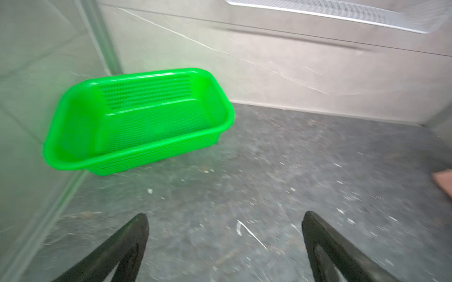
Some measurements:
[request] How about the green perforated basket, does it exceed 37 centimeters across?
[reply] no
